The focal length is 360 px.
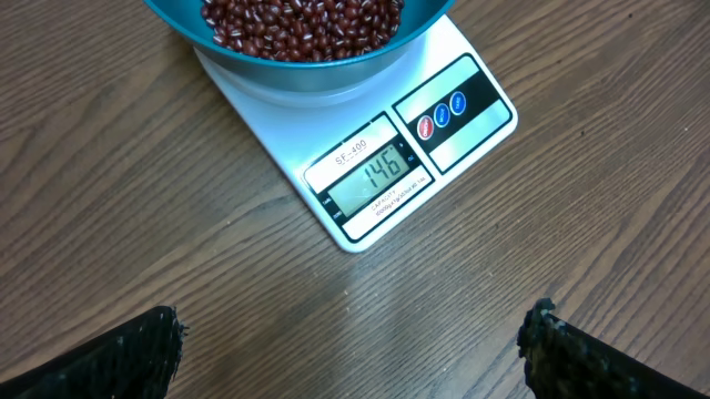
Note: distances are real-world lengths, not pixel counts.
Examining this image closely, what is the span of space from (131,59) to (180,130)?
60 millimetres

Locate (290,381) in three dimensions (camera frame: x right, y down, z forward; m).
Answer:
(-0.041, 0.111, 0.219)

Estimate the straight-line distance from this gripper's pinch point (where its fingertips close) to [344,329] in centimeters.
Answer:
14.0

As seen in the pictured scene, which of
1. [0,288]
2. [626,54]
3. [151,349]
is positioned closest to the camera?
[151,349]

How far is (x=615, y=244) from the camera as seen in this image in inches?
10.02

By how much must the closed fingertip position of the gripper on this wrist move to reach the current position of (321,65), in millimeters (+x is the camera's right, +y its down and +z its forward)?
(-13, -87, 48)

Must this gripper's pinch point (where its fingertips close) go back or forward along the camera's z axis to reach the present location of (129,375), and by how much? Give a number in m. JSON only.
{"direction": "back", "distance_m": 0.019}

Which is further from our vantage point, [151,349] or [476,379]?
[476,379]

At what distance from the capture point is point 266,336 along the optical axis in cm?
22.1

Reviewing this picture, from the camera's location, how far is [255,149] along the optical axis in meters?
0.239

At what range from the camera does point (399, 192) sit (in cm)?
22.7

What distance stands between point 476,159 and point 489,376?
0.466 feet

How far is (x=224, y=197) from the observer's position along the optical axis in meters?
0.232

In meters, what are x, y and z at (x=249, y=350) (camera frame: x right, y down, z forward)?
(-0.066, 0.092, 0.219)

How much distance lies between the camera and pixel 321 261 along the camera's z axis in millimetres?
232

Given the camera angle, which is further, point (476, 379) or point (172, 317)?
point (476, 379)

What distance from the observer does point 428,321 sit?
233 mm

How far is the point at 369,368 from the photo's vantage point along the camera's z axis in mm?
225

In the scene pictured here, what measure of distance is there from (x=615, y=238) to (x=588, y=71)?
0.128m

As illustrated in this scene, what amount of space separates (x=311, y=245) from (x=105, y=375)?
0.165 metres

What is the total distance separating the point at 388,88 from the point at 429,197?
75mm

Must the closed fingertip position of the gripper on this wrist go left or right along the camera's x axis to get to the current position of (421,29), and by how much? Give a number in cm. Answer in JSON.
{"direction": "right", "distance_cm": 2.8}

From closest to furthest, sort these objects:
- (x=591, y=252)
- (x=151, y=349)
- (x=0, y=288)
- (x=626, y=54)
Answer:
(x=151, y=349) → (x=0, y=288) → (x=591, y=252) → (x=626, y=54)

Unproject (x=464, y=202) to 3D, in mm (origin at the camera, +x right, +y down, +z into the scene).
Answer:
(74, 1, 248)

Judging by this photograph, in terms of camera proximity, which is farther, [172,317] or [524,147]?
[524,147]

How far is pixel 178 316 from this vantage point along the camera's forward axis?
218mm

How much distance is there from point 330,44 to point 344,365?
192 mm
